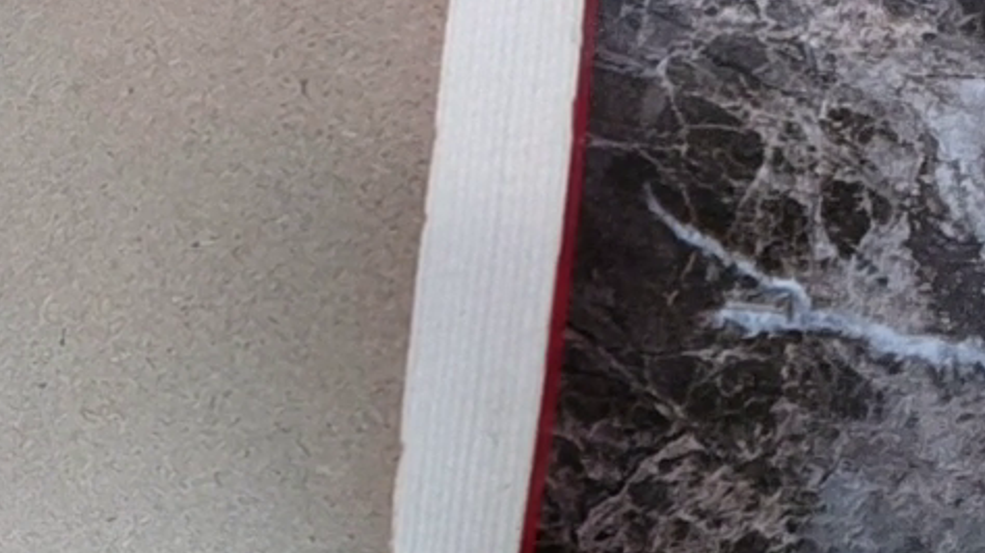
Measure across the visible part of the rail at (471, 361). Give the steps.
Physical size ≈ 2.0 cm
Endpoints: (409, 354), (555, 372)
Apparent size = sqrt((555 - 409)^2 + (372 - 354)^2) = 147 px
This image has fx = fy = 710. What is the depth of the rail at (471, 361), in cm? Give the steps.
Distance from the camera = focal length * physical size / apparent size = 710 * 2.0 / 147 = 9.7 cm
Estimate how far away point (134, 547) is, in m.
0.112
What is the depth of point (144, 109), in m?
0.104
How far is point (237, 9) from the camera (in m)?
0.100
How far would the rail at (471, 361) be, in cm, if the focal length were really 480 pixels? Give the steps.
Distance from the camera = focal length * physical size / apparent size = 480 * 2.0 / 147 = 6.5 cm
